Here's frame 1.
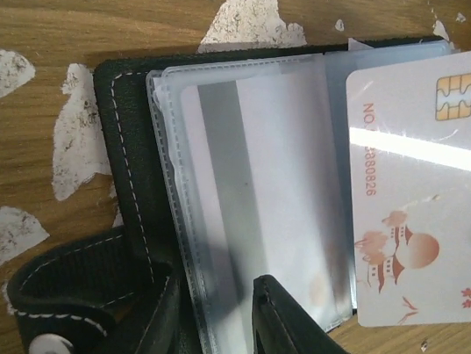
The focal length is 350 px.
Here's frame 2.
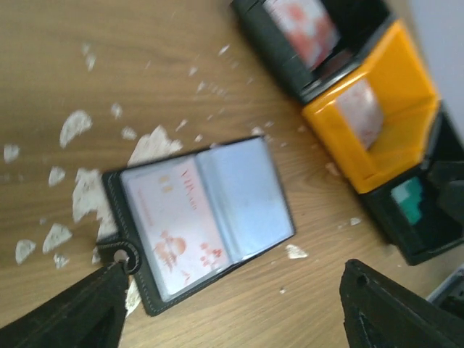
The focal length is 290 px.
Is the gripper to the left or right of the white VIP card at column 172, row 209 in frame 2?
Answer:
Right
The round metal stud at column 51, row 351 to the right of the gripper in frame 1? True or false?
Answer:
False
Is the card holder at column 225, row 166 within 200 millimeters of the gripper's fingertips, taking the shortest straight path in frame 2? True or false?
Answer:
True
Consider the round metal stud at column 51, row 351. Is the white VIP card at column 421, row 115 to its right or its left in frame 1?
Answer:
Right
